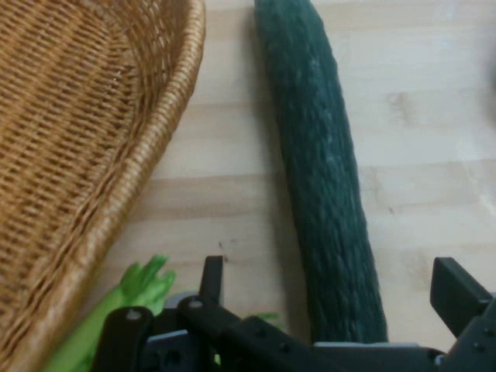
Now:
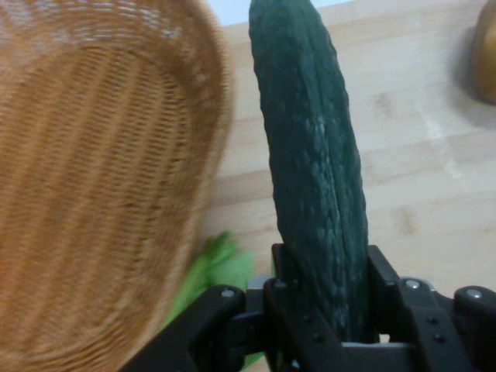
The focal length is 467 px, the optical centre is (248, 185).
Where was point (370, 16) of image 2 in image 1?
out of view
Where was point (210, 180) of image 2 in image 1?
[143, 171]
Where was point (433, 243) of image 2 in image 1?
hidden
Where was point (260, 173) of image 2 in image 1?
[225, 181]
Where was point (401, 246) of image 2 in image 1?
[414, 304]
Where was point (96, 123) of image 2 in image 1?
[3, 86]
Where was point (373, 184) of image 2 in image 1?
[381, 212]
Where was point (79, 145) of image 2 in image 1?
out of view
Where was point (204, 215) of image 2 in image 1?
[138, 231]
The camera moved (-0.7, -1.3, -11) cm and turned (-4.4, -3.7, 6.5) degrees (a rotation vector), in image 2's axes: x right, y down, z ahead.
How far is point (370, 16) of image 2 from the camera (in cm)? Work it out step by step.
Same point in image 1: out of view, so can't triangulate
Estimated depth ~ 40.4 cm
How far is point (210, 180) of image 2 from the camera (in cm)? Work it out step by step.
Same point in image 1: (143, 171)
Lens distortion: small
Without the rotation = (143, 171) rotated by (4.4, 3.7, -6.5) degrees = (171, 146)
Disparity in x = 171 - 210 = -39 px
Pixels from centre = 171 - 248 = -77 px
Depth = (focal length * move right - pixels from centre * move ahead) / disparity = (467 * (-0.7) - (-77) * (-11)) / (-39) = (-326.9 - 847) / (-39) = -1173.9 / (-39) = 30.1 cm
